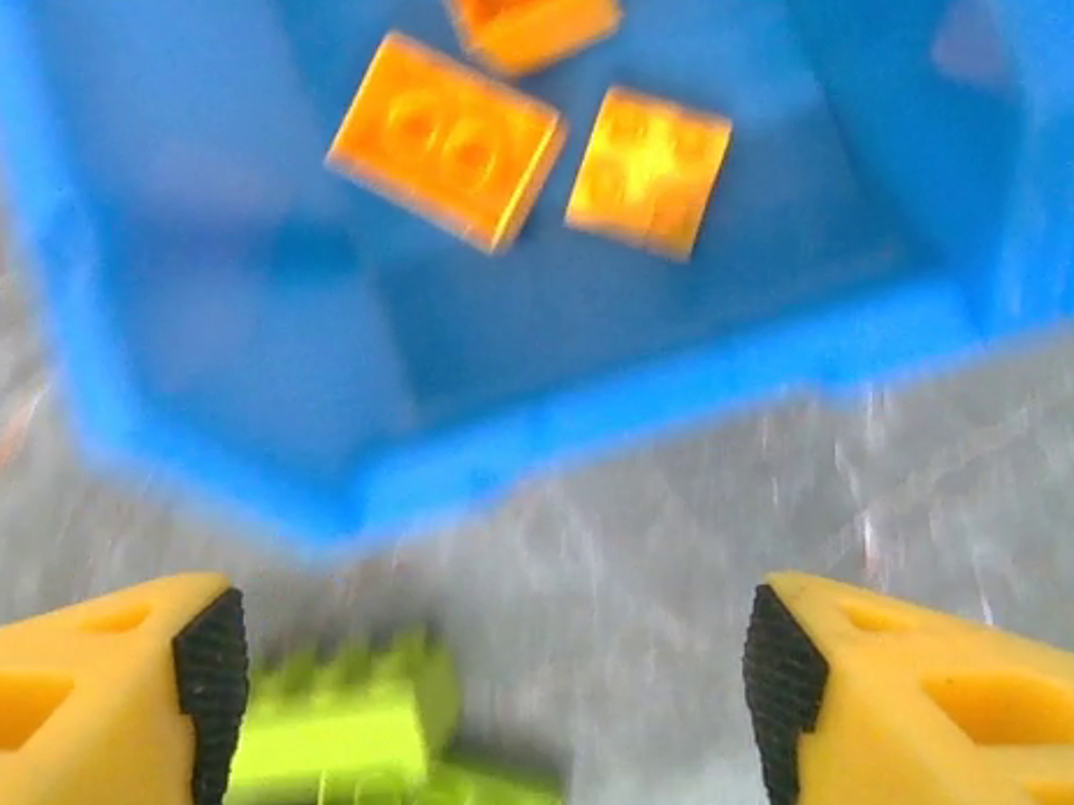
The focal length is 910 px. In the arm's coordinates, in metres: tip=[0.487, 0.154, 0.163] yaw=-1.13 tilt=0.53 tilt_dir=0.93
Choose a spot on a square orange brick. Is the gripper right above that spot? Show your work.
Square orange brick: pixel (444, 140)
Spot straight below the gripper: (613, 457)
Error right in the image ≈ -0.044 m
Error up in the image ≈ 0.068 m
Image right, in the arm's axes = (cos(yaw), sin(yaw)) = (cos(-1.13), sin(-1.13)) = (0.427, -0.904)
Image up, in the arm's axes = (-sin(yaw), cos(yaw)) = (0.904, 0.427)
Move = error right · image right + error up · image up = -0.044 · (0.427, -0.904) + 0.068 · (0.904, 0.427) = (0.043, 0.069) m
Target = tip + move = (0.487, 0.154) + (0.043, 0.069) = (0.530, 0.223) m
Length of the move = √(0.043² + 0.069²) = 0.081 m
Lined up (within 0.02 m)? 0.081 ≥ 0.02, so no
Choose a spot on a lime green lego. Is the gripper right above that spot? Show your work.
Lime green lego: pixel (367, 711)
Spot straight below the gripper: (613, 457)
Error right in the image ≈ -0.062 m
Error up in the image ≈ -0.068 m
Image right, in the arm's axes = (cos(yaw), sin(yaw)) = (cos(-1.13), sin(-1.13)) = (0.427, -0.904)
Image up, in the arm's axes = (-sin(yaw), cos(yaw)) = (0.904, 0.427)
Move = error right · image right + error up · image up = -0.062 · (0.427, -0.904) + (-0.068) · (0.904, 0.427) = (-0.088, 0.027) m
Target = tip + move = (0.487, 0.154) + (-0.088, 0.027) = (0.399, 0.181) m
Length of the move = √((-0.088)² + 0.027²) = 0.092 m
Lined up (within 0.02 m)? 0.092 ≥ 0.02, so no
